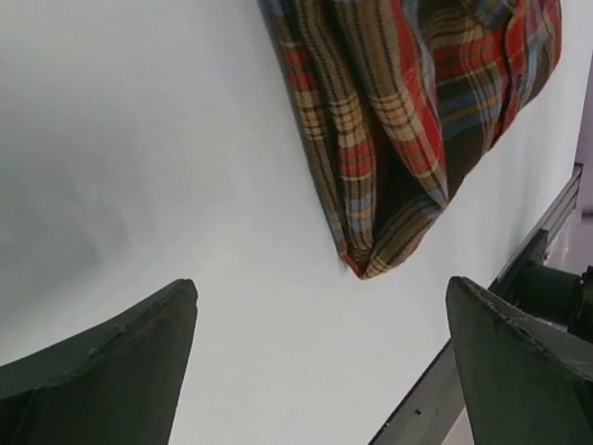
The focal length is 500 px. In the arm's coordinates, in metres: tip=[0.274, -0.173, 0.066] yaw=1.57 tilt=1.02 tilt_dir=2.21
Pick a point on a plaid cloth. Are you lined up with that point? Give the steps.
Plaid cloth: at (418, 26)
Where the gripper would land if lowered vertically: (191, 240)
Error right in the image ≈ 0.104 m
Error up in the image ≈ 0.073 m
Image right, in the arm's axes = (cos(yaw), sin(yaw)) = (cos(1.57), sin(1.57)) = (0.001, 1.000)
Image up, in the arm's axes = (-sin(yaw), cos(yaw)) = (-1.000, 0.001)
Move = error right × image right + error up × image up = 0.104 × (0.001, 1.000) + 0.073 × (-1.000, 0.001) = (-0.073, 0.104) m
Goal = tip + move = (0.274, -0.173) + (-0.073, 0.104) = (0.201, -0.069) m
Length of the move = √((-0.073)² + 0.104²) = 0.127 m
Lined up (within 0.02 m)? 0.127 ≥ 0.02, so no
